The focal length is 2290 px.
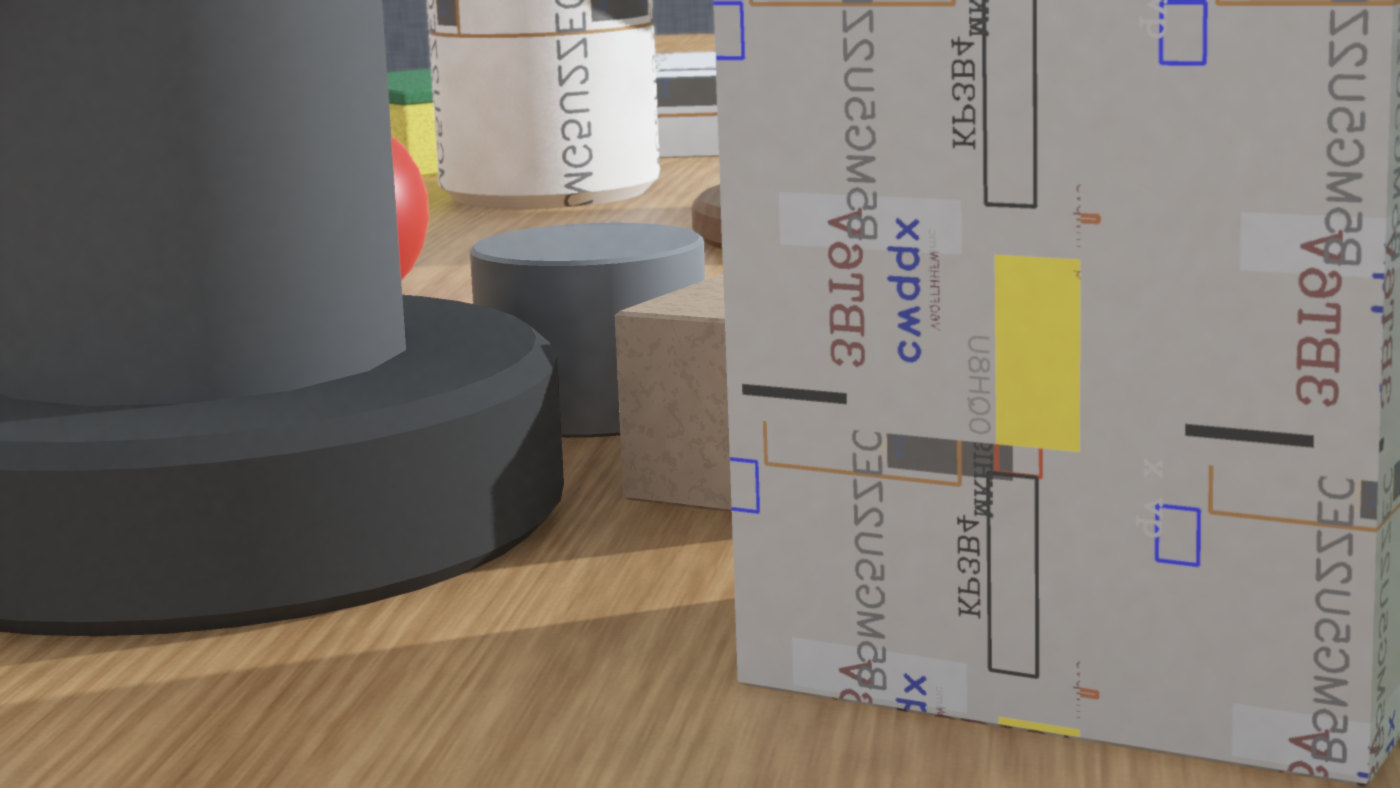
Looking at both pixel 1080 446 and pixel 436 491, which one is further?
pixel 436 491

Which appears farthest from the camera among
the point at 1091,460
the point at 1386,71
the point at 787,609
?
the point at 787,609

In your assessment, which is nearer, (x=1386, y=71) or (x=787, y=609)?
(x=1386, y=71)

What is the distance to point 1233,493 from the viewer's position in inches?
12.42

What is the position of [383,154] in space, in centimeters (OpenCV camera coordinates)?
(-6.1, -4.6, 44.2)

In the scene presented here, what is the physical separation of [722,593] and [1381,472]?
0.449ft

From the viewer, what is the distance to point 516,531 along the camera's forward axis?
43.3 cm

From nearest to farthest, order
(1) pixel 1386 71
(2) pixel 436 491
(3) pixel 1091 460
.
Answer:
(1) pixel 1386 71, (3) pixel 1091 460, (2) pixel 436 491

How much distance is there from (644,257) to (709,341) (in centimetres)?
6.9

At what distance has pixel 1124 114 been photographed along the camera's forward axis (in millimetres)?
311

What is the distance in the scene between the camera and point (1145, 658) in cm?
32.8

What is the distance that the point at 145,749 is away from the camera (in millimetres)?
347

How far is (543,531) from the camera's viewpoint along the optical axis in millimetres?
451

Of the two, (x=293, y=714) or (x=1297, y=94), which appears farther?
(x=293, y=714)

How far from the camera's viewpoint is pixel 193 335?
0.41 meters

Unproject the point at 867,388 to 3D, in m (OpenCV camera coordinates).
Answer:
(0.025, -0.001, 0.340)

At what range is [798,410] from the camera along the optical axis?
0.35 meters

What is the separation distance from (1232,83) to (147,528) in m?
0.20

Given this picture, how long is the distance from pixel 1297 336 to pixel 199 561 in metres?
0.19

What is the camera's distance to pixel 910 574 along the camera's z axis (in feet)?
1.13

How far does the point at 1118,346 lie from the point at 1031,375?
0.046 feet

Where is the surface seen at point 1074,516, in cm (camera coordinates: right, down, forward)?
(5.4, 1.8, 32.8)
